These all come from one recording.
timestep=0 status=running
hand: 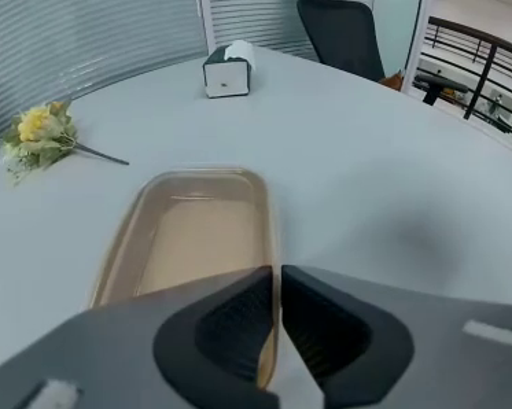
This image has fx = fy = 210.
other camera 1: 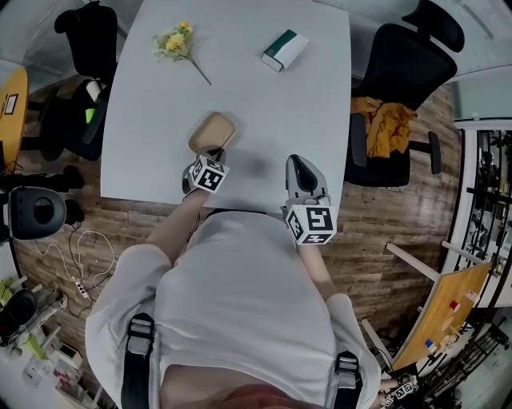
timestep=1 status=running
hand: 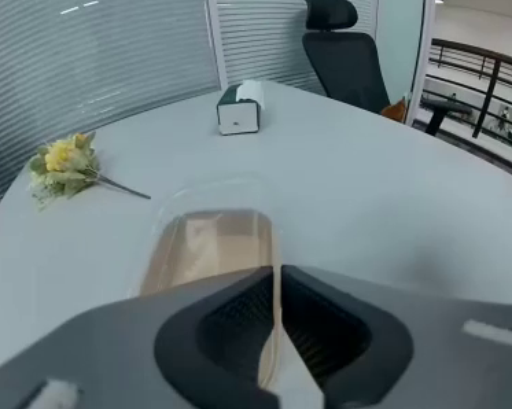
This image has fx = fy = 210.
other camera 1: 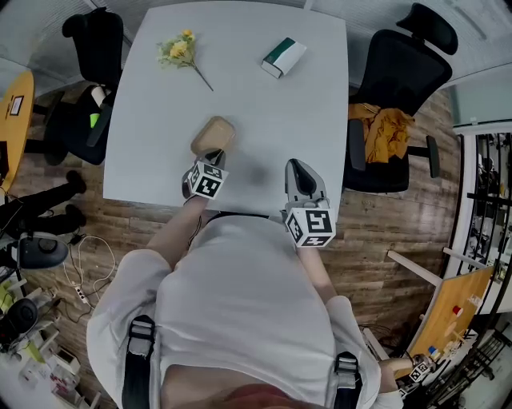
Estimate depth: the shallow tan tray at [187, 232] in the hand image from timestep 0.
That's 19.1 centimetres.
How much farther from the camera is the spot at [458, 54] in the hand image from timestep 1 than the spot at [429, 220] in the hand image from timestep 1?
Roughly 101.0 centimetres.
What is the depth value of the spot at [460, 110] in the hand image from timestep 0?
The camera is 143.2 centimetres from the spot at [460, 110] in the hand image from timestep 0.
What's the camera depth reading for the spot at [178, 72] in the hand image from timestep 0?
The camera is 54.1 centimetres from the spot at [178, 72] in the hand image from timestep 0.
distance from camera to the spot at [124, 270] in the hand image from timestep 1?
Around 23.9 centimetres.
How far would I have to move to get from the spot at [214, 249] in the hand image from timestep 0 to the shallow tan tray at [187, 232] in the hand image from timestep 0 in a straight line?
Approximately 3.2 centimetres.
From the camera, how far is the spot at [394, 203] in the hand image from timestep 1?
24.7 centimetres from the camera.
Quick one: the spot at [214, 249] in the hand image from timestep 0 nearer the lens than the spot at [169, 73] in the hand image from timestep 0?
yep
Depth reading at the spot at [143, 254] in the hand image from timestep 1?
About 25.6 centimetres from the camera.
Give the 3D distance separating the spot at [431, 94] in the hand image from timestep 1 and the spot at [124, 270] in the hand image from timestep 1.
They're about 268.9 centimetres apart.
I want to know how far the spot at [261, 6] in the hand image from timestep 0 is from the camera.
About 59.3 centimetres.
